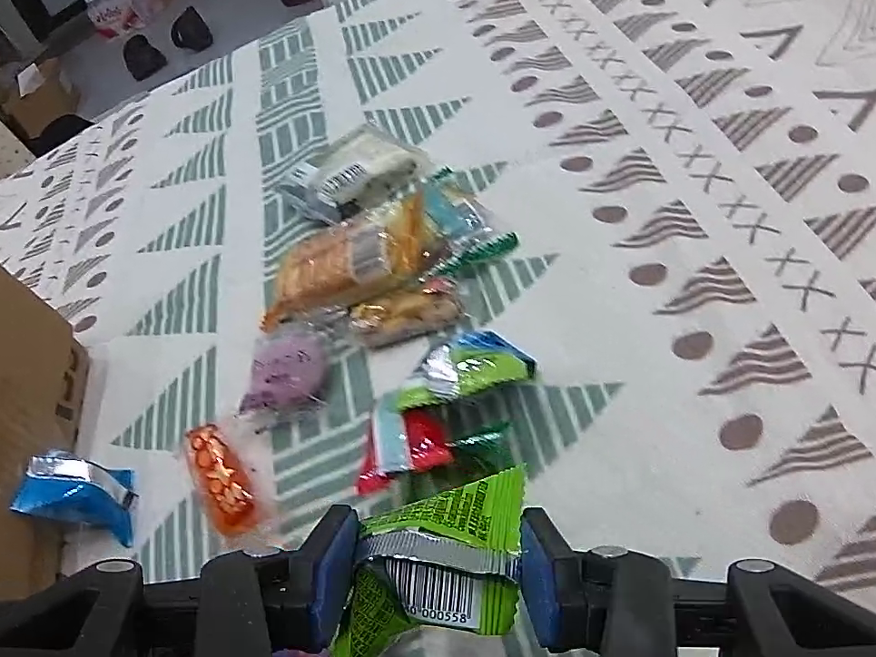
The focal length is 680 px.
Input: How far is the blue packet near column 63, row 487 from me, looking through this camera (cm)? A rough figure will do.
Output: 28 cm
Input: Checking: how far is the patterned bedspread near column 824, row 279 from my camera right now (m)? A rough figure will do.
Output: 0.26 m
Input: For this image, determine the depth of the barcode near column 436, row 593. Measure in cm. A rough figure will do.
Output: 13 cm
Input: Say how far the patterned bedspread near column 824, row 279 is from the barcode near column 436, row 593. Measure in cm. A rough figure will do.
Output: 23 cm
